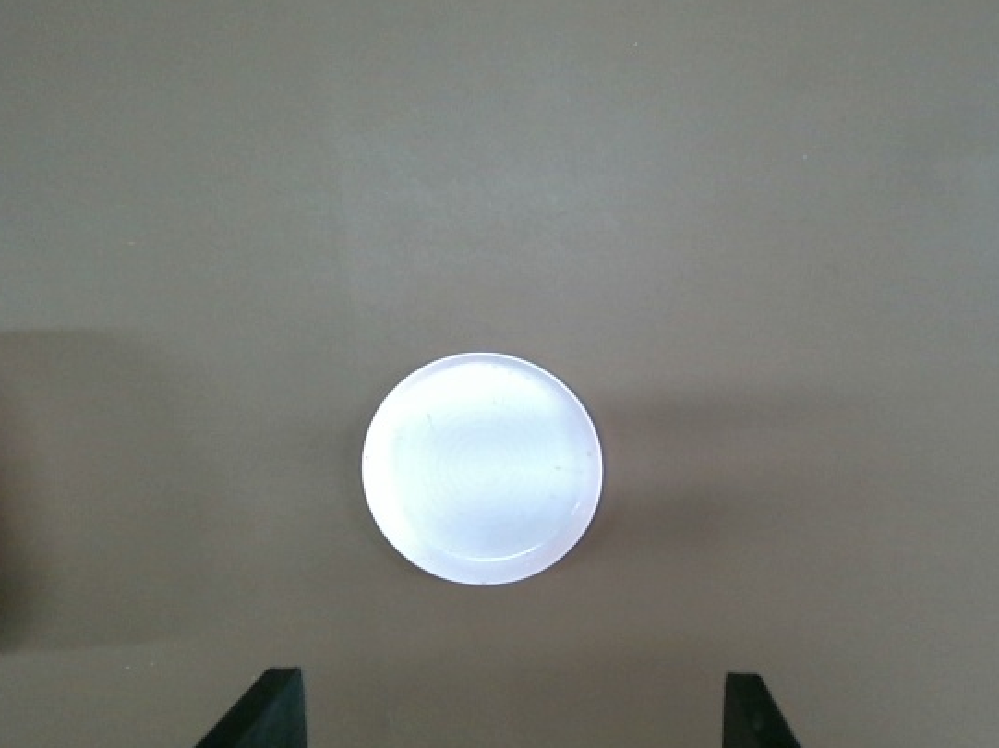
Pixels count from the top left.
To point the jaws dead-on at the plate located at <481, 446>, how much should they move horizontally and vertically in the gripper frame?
Left 5.5 centimetres, then up 0.0 centimetres.

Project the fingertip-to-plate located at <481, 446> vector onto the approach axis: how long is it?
40.4 centimetres.

